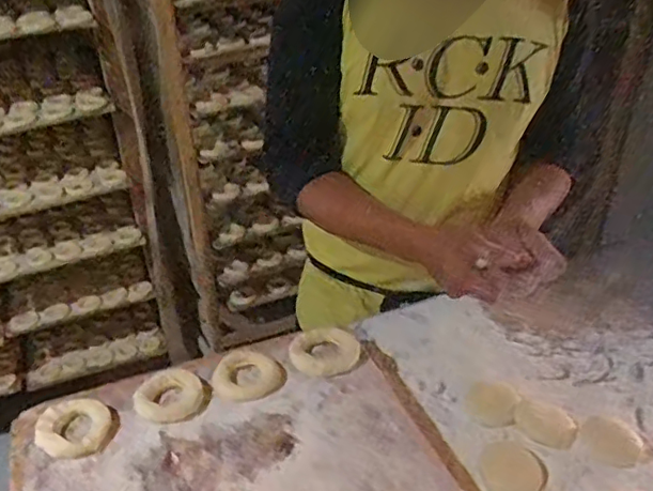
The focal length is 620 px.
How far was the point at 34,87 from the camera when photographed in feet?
4.935

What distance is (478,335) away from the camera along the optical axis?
34.34 inches

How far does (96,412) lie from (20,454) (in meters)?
0.089

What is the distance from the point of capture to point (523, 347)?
0.861 m

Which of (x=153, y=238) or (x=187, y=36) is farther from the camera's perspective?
(x=153, y=238)

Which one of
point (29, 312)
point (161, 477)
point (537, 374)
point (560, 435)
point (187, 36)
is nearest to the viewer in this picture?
point (161, 477)

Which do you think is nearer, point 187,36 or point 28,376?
point 187,36

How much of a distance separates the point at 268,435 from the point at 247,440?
24mm

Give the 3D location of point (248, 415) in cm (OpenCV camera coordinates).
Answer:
(-8.8, 19.2, 68.8)

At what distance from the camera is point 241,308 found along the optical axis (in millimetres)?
1935

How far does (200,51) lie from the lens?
55.95 inches

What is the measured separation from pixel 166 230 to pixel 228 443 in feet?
3.760

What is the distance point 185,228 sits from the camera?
1.721m

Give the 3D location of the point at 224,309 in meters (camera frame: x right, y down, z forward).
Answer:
(-0.322, 0.203, 1.929)

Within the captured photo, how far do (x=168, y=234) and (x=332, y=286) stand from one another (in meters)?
0.856

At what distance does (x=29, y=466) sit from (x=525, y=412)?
560mm

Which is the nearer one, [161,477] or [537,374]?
[161,477]

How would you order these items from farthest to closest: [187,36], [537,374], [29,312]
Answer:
[29,312] > [187,36] > [537,374]

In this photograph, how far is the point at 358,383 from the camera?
2.398 feet

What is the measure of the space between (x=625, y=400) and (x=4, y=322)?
160.6cm

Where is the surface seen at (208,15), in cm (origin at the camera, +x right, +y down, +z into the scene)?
(-26.9, -52.2, 141.1)

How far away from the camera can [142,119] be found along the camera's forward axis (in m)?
1.490

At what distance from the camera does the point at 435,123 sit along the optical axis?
2.891 feet
